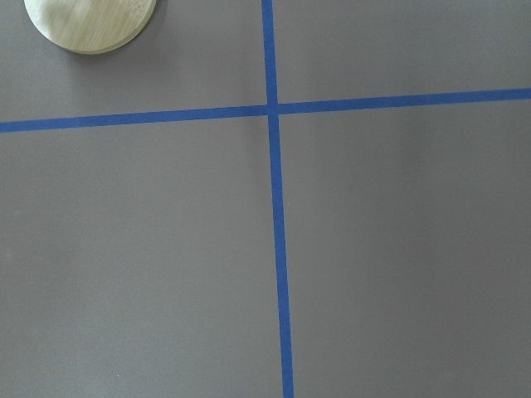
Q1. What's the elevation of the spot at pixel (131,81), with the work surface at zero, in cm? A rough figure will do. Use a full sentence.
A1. Measured up from the work surface, the spot at pixel (131,81) is at 0 cm.

